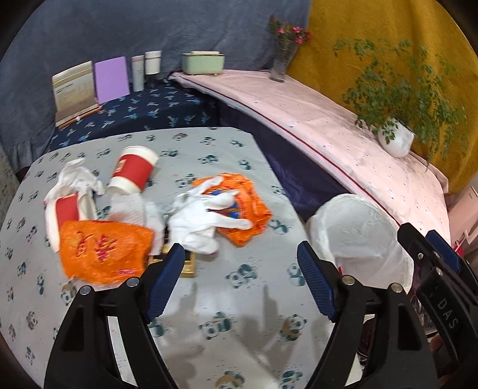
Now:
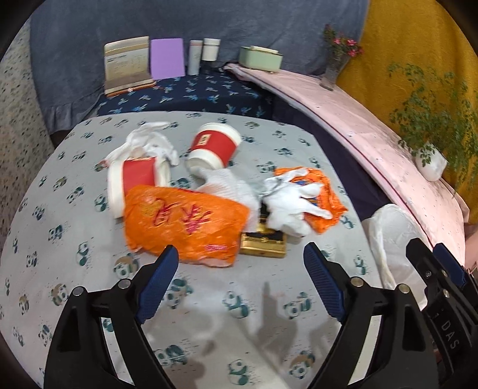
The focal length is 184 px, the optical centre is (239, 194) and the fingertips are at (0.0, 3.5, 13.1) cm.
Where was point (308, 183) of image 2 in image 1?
[221, 193]
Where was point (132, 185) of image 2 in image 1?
[63, 222]
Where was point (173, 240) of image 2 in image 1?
[90, 268]
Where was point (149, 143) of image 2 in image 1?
[77, 178]
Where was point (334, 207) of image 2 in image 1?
[257, 213]
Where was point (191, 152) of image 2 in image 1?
[111, 180]
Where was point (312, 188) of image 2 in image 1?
[222, 199]
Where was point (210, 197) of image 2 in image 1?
[117, 224]
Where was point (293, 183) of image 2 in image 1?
[206, 195]
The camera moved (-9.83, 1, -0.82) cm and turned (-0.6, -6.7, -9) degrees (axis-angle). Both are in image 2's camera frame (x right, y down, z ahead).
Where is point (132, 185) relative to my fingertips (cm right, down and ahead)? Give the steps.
In image 1: (63, 222)
Lens distortion: too large to triangulate
Depth ≈ 20.6 cm
Right of the camera ≈ -13.6 cm
Down from the camera ≈ -1.1 cm
Offset = (right, down, depth) − fingertips = (-13.6, -1.1, 20.6) − (0.0, 3.5, 13.1) = (-13.6, -4.6, 7.5) cm
Would closing now pinch that exact spot? no
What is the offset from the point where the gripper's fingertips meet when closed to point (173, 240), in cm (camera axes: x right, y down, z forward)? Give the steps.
In image 1: (90, 268)
Lens distortion: too large to triangulate
Depth ≈ 17.9 cm
Right of the camera ≈ -6.9 cm
Down from the camera ≈ 4.7 cm
Offset = (right, down, depth) − fingertips = (-6.9, 4.7, 17.9) − (0.0, 3.5, 13.1) = (-6.9, 1.2, 4.8) cm
Would closing now pinch that exact spot? no
